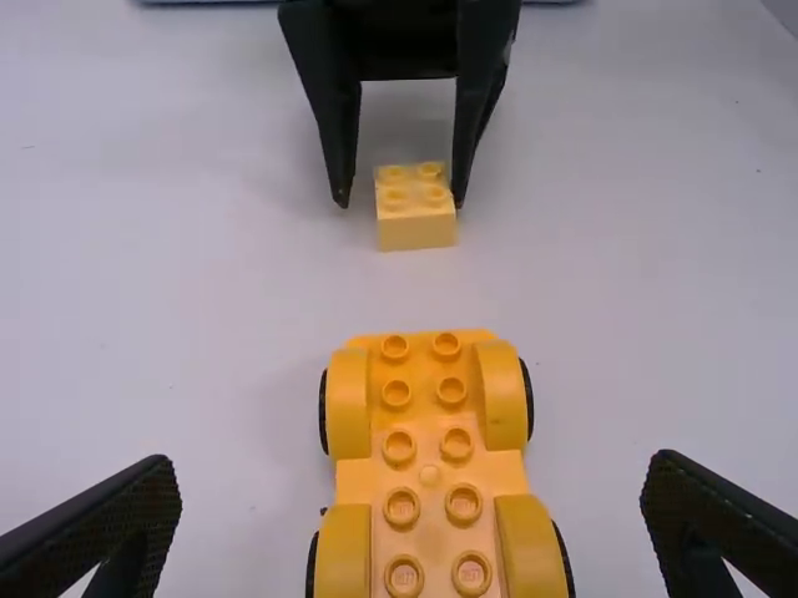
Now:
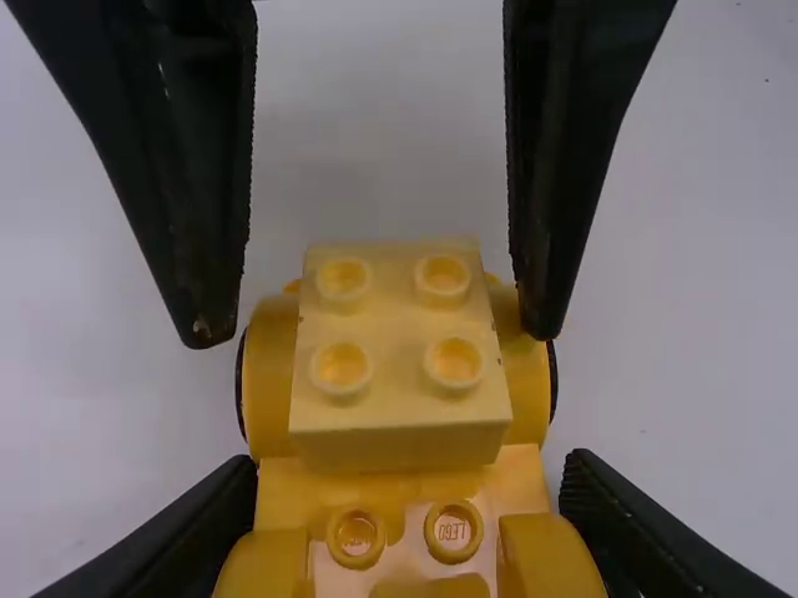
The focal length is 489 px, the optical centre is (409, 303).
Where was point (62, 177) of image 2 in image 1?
[211, 250]
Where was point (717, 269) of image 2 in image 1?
[710, 329]
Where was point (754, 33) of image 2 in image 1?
[752, 128]
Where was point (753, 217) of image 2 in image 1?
[742, 287]
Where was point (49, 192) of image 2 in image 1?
[203, 261]
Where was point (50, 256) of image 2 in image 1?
[209, 310]
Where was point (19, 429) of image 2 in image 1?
[204, 433]
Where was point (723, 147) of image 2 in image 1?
[720, 229]
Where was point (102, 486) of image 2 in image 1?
[264, 475]
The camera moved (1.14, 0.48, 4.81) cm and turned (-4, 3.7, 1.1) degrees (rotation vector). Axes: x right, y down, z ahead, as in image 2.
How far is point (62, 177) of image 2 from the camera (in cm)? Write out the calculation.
In image 1: (211, 250)
Lens distortion: small
With the camera's turn undone = (211, 250) rotated by (4, -3.7, -1.1) degrees = (170, 217)
Parallax in x = 170 - 62 = 108 px
Pixels from centre = 170 - 409 = -239 px
Depth = (focal length * move right - pixels from centre * move ahead) / parallax = (489 * 1.14 - (-239) * 4.81) / 108 = (557.46 - (-1149.59)) / 108 = 1707.05 / 108 = 15.8 cm
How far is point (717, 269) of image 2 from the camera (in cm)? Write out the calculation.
In image 1: (710, 329)
Lens distortion: small
With the camera's turn undone = (710, 329) rotated by (4, -3.7, -1.1) degrees = (668, 289)
Parallax in x = 668 - 717 = -49 px
Pixels from centre = 668 - 409 = 259 px
Depth = (focal length * move right - pixels from centre * move ahead) / parallax = (489 * 1.14 - 259 * 4.81) / (-49) = (557.46 - 1245.79) / (-49) = -688.33 / (-49) = 14.0 cm
